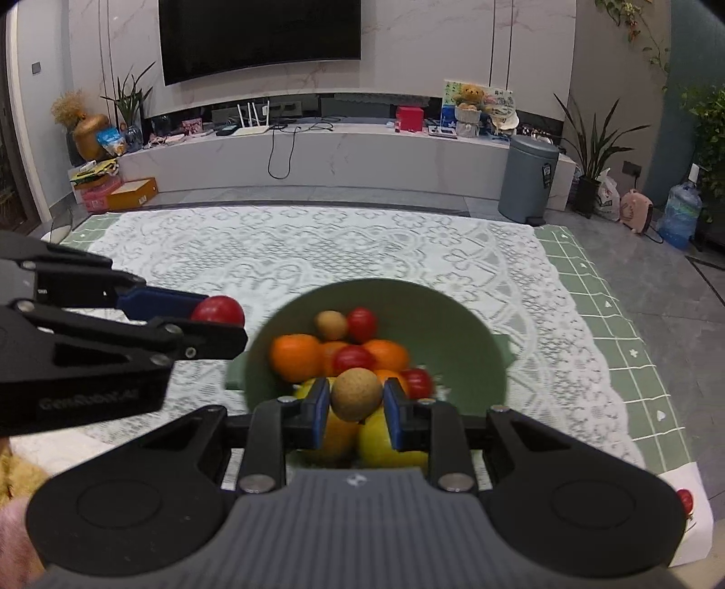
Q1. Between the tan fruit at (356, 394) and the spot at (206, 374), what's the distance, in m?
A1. Approximately 0.247 m

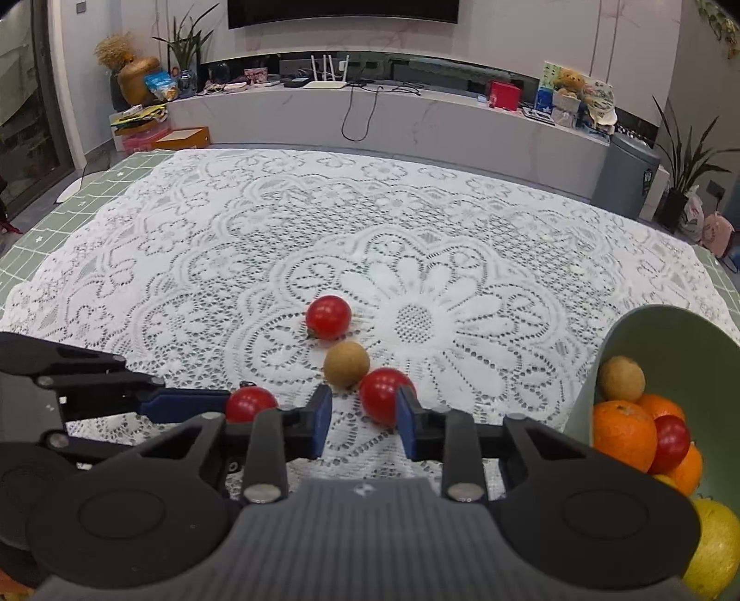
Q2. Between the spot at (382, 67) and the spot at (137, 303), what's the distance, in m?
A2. Approximately 1.766 m

